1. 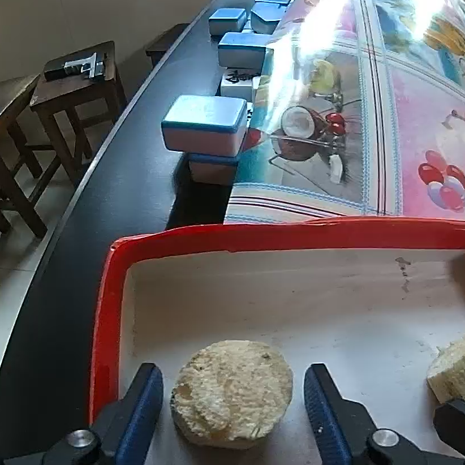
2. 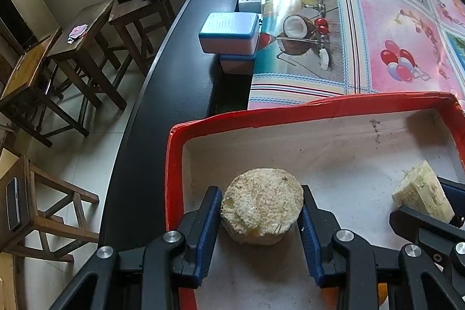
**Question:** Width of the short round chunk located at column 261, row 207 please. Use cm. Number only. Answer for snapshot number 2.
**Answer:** 3.7

